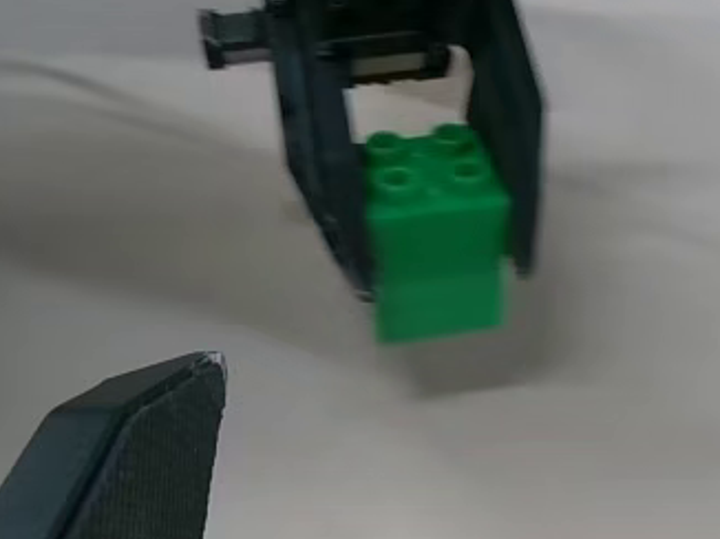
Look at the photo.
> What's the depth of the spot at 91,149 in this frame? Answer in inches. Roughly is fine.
12 in
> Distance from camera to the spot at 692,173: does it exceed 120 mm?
yes
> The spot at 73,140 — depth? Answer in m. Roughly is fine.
0.31 m
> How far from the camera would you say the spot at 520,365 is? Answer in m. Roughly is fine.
0.23 m
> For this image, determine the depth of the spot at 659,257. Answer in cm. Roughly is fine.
26 cm
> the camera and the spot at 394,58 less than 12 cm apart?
no
